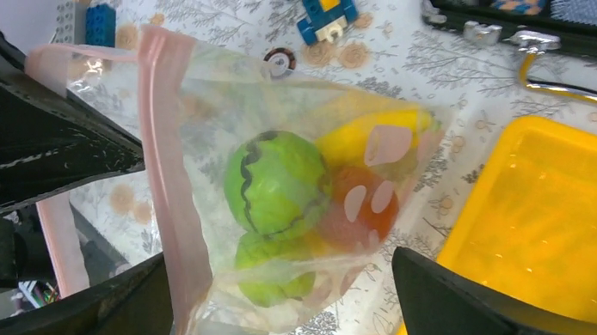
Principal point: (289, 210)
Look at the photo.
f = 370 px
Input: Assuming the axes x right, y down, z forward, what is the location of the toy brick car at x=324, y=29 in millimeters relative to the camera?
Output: (36, -185, 379)
